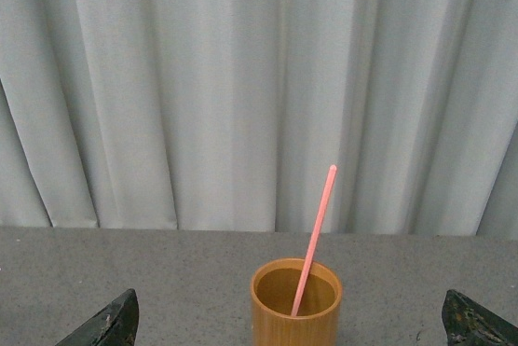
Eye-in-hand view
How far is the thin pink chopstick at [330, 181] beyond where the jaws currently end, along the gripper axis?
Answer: 0.245 m
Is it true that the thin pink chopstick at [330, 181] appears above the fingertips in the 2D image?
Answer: Yes
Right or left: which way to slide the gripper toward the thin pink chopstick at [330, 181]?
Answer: Right
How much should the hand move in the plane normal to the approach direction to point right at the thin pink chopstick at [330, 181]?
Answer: Right 0.064 m and down 0.078 m
